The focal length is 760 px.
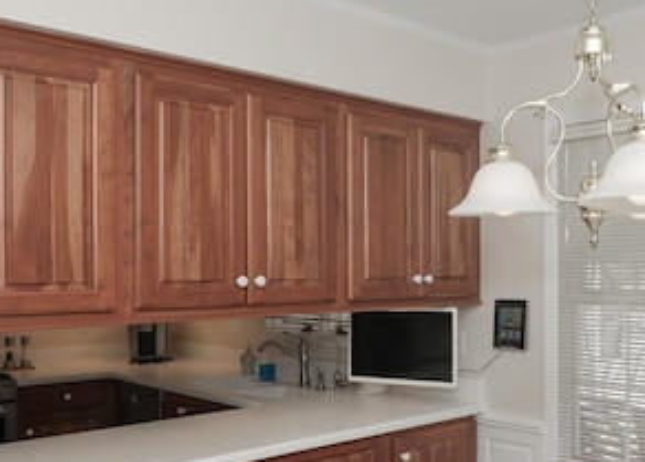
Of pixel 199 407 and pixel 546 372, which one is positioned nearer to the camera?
pixel 546 372

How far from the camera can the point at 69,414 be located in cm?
464

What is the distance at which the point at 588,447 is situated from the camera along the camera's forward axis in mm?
2989

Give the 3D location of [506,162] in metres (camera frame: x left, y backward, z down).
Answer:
(-0.43, -1.72, -0.16)

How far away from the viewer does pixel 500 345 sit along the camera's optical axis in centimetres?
336

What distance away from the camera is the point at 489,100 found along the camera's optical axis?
11.5ft

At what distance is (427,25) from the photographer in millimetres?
3240

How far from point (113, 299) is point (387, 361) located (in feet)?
4.44

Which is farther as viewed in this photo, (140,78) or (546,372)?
(546,372)

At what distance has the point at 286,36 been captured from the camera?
9.43 feet

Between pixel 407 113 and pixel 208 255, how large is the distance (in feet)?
3.70

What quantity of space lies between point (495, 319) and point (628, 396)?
2.43 feet

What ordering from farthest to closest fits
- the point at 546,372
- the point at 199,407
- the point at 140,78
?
the point at 199,407, the point at 546,372, the point at 140,78

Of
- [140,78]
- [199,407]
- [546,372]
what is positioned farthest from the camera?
[199,407]

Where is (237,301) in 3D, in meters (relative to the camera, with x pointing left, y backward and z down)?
(0.29, -2.77, 0.26)

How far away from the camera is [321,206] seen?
3.02 m

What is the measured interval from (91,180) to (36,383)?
2488mm

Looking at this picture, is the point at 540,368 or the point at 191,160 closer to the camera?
the point at 191,160

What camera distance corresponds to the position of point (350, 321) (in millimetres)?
3624

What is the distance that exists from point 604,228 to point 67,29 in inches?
80.4

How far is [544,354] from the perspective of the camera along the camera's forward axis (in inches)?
125

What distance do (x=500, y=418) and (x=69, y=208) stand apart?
6.57 feet

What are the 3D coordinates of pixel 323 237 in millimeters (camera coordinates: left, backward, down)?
(-15, -3025, 31)
